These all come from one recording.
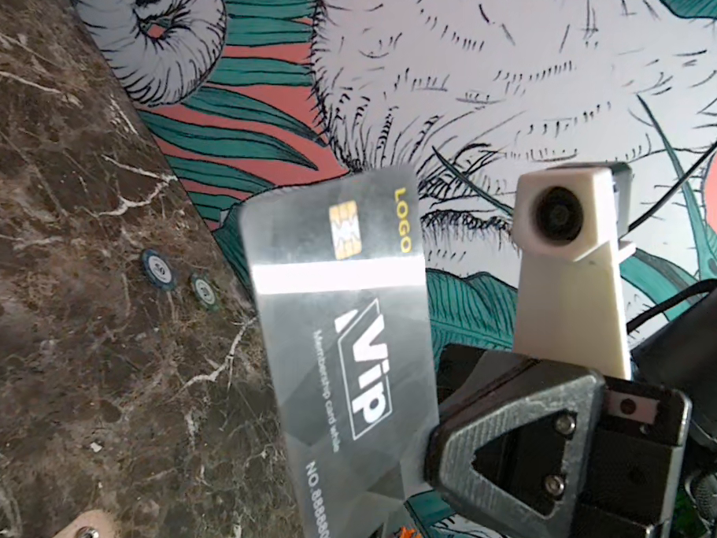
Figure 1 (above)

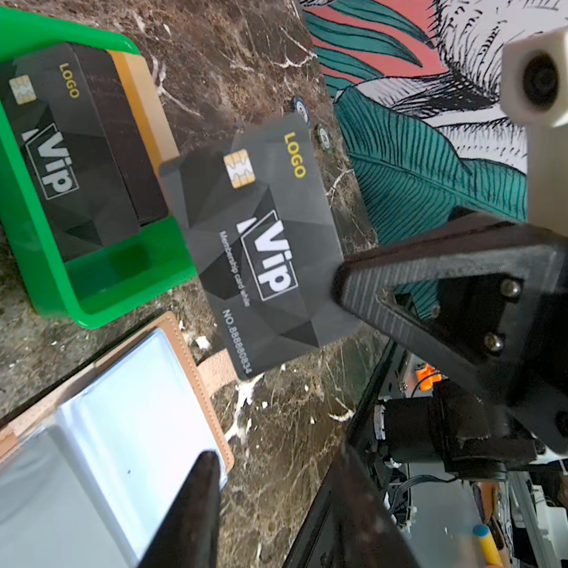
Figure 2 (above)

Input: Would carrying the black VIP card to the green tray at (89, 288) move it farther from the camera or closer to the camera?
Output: farther
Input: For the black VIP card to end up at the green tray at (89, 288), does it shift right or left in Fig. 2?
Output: left
